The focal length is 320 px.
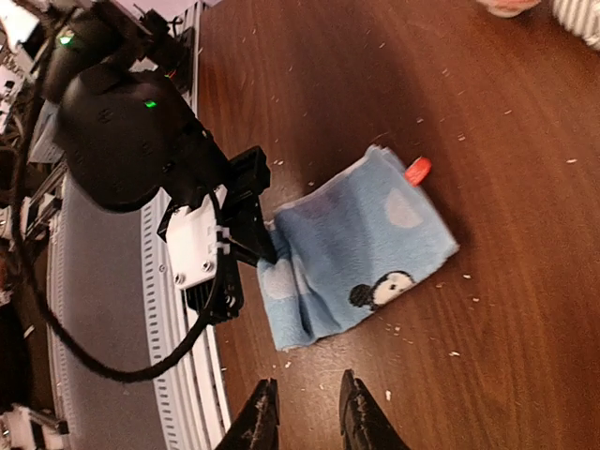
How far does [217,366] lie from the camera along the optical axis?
330 millimetres

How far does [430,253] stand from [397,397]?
130 mm

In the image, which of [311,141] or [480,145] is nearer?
[480,145]

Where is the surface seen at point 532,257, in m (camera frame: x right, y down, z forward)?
(0.192, 0.029, 0.221)

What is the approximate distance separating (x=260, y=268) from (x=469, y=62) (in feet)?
1.018

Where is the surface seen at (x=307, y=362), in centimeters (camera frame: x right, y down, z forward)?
(0.3, 13.4, 28.7)

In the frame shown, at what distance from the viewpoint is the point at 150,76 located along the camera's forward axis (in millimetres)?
185

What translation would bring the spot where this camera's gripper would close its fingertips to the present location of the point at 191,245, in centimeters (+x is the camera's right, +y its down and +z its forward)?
(-7.6, -4.0, 10.8)

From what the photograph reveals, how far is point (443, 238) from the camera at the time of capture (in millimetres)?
246

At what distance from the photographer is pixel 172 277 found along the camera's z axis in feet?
1.270

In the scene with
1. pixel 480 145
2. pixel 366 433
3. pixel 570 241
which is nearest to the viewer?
pixel 366 433

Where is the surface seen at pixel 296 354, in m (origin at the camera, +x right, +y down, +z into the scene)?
(-0.008, 0.129, 0.294)

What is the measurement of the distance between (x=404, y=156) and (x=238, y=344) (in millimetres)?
261

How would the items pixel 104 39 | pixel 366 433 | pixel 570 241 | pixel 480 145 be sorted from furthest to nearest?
pixel 480 145 → pixel 570 241 → pixel 104 39 → pixel 366 433

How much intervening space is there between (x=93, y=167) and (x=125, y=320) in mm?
372

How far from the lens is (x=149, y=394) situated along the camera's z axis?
36.5cm

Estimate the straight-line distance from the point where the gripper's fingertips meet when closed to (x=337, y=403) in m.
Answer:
0.208

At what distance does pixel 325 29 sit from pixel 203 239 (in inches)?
13.65

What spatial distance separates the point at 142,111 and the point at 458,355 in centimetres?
28.3

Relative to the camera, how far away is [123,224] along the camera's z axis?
472 millimetres

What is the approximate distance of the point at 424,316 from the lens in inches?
9.91

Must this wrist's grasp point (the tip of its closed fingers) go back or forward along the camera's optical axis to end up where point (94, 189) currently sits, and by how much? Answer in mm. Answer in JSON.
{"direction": "forward", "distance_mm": 51}

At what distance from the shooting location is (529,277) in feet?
0.715

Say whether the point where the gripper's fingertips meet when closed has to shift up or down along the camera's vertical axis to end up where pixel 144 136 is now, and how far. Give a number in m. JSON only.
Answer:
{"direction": "up", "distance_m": 0.098}

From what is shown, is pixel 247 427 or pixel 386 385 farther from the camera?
pixel 386 385

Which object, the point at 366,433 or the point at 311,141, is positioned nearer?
the point at 366,433

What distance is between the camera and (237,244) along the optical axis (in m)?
0.271
